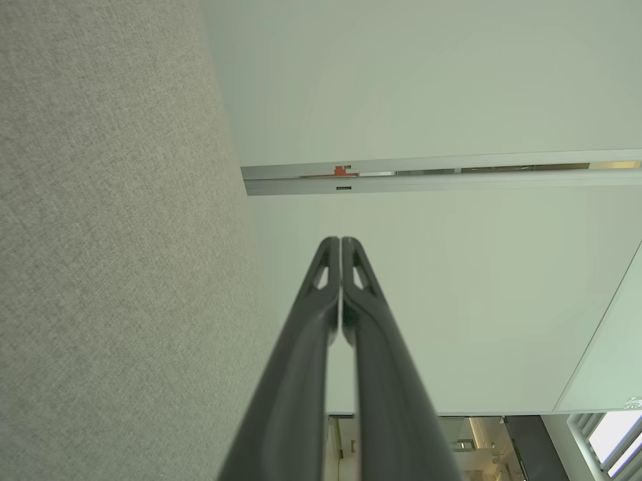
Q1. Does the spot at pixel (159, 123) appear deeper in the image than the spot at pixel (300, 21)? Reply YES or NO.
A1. NO.

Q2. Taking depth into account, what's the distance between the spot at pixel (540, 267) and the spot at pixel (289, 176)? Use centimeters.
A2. 66.2 cm.

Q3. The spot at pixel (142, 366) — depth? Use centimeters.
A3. 21.6 cm.

